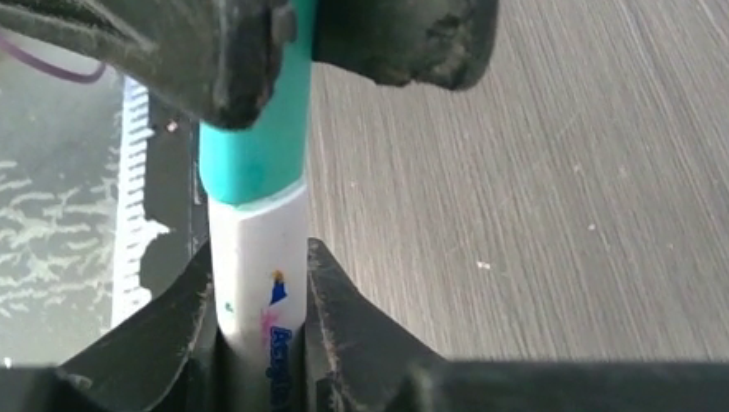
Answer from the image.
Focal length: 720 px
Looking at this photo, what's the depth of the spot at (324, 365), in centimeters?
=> 8.3 centimeters
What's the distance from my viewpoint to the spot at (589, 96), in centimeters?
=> 40.8 centimeters
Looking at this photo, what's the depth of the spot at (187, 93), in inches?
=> 2.5 inches
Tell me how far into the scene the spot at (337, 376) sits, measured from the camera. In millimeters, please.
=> 78 millimeters
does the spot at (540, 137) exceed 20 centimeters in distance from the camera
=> yes
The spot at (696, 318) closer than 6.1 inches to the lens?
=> no
